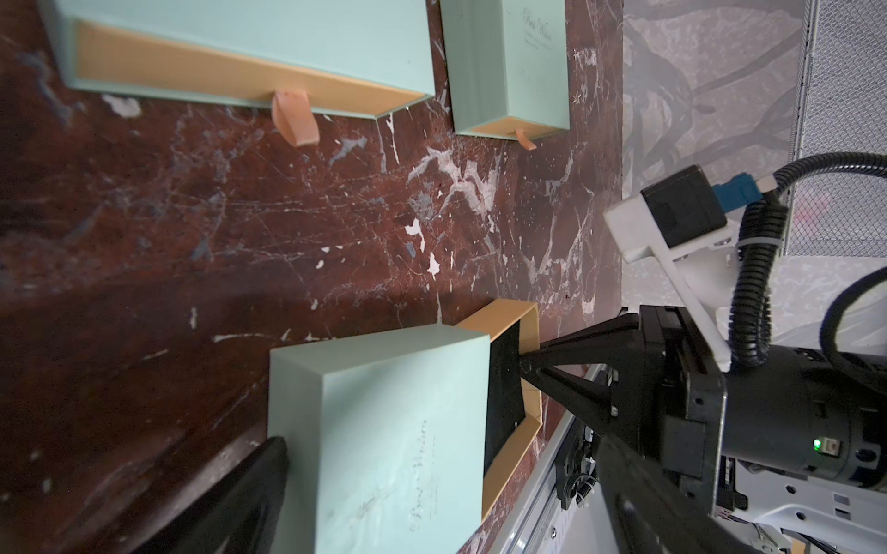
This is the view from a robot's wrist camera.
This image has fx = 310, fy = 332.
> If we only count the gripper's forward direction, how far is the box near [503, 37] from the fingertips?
0.121 meters in the pointing direction.
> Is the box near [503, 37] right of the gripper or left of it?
Pretty sure it's right.
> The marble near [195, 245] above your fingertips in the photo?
Yes.
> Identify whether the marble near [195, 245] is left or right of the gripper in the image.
Should be left.
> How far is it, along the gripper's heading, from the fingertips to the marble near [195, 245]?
About 0.024 meters along the axis.
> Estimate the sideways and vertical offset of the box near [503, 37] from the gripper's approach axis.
The sideways and vertical offset from the gripper's axis to the box near [503, 37] is 0.030 meters to the right and 0.117 meters up.
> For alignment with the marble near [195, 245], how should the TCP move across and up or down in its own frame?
It's 0.073 meters to the left and 0.054 meters up.
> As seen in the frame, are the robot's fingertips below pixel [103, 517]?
No.
